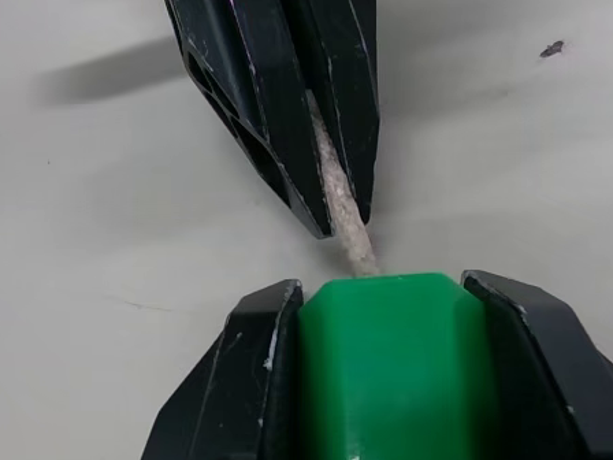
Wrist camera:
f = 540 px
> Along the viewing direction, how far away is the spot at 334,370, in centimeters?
About 7.2 cm
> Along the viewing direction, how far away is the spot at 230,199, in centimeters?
About 12.8 cm
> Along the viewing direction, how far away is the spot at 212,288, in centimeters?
About 11.7 cm
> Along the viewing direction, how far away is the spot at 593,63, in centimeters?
About 13.9 cm
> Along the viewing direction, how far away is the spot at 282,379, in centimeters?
About 7.1 cm
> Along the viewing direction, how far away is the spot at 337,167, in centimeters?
About 10.4 cm
